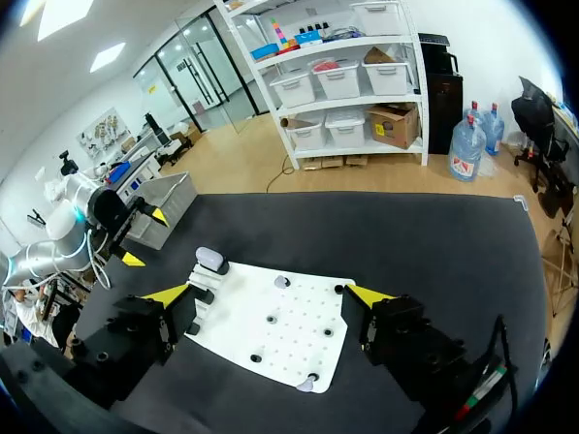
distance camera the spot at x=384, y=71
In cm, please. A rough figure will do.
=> ~93 centimeters
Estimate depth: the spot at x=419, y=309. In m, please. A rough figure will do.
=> ~0.07 meters
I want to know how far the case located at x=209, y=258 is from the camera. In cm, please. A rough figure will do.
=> ~31 centimeters
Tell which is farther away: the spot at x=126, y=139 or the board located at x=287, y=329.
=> The spot at x=126, y=139
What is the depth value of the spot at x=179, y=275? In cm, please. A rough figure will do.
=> ~38 centimeters
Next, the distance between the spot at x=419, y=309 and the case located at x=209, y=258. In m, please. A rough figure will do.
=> ~0.30 meters
